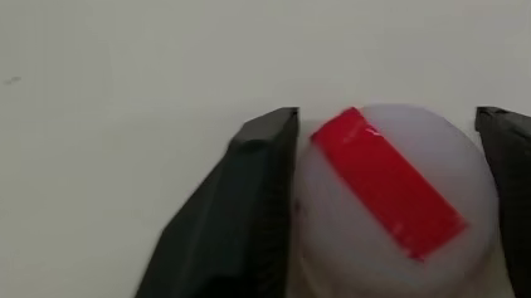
approx. length of the red label strip at <414, 214> (centimetres): 2.8
camera range to the red label strip at <414, 214> (centimetres): 7.7
